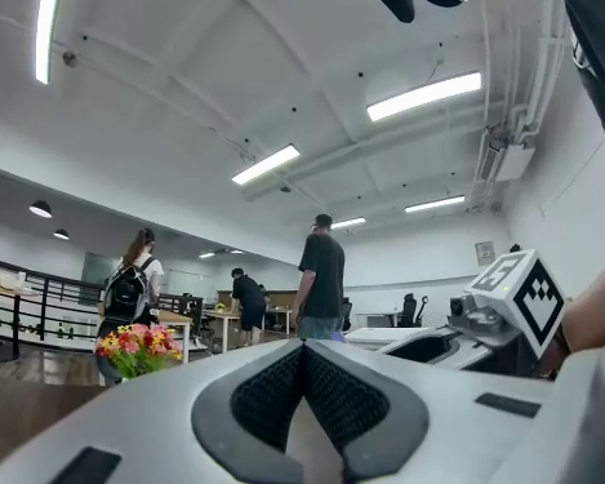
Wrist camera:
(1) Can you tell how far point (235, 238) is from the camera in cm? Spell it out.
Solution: four hundred six centimetres
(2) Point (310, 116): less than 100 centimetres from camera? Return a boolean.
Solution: false
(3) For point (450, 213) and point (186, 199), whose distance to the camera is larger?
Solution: point (450, 213)
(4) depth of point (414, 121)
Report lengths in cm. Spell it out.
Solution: two hundred thirty-five centimetres
